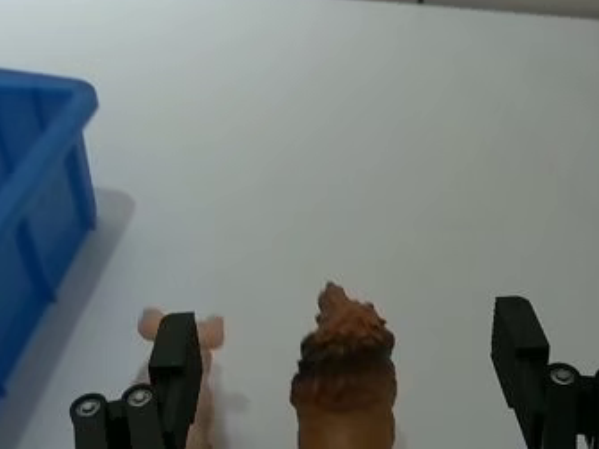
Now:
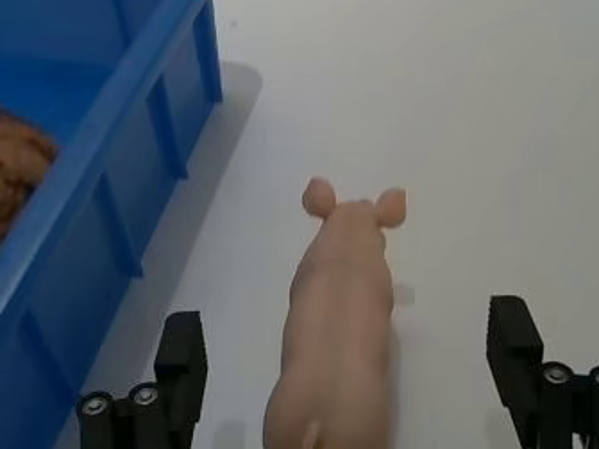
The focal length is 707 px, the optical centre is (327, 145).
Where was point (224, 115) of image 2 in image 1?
[96, 240]
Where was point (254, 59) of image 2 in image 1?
[127, 183]
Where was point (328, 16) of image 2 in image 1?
[201, 142]
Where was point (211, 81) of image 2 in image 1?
[84, 209]
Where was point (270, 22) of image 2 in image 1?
[149, 148]
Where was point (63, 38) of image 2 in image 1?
out of view
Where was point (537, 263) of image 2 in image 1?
hidden
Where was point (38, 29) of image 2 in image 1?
out of view
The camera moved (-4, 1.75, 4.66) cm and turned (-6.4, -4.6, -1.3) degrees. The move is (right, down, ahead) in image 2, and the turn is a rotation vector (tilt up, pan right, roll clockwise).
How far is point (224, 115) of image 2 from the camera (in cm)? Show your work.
In image 1: (96, 240)
Lens distortion: small
With the camera's turn undone = (96, 240) rotated by (6.4, 4.6, 1.3) degrees = (158, 155)
Shift in x = 158 − 224 = -66 px
Pixels from centre = 158 − 327 = -169 px
Depth = (focal length × move right − pixels from centre × move ahead) / shift = (707 × (-4) − (-169) × 4.66) / (-66) = (-2828 − (-787.54)) / (-66) = -2040.46 / (-66) = 30.9 cm
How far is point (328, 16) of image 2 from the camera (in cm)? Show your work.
In image 1: (201, 142)
Lens distortion: small
With the camera's turn undone = (201, 142) rotated by (6.4, 4.6, 1.3) degrees = (259, 61)
Shift in x = 259 − 328 = -69 px
Pixels from centre = 259 − 327 = -68 px
Depth = (focal length × move right − pixels from centre × move ahead) / shift = (707 × (-4) − (-68) × 4.66) / (-69) = (-2828 − (-316.88)) / (-69) = -2511.12 / (-69) = 36.4 cm
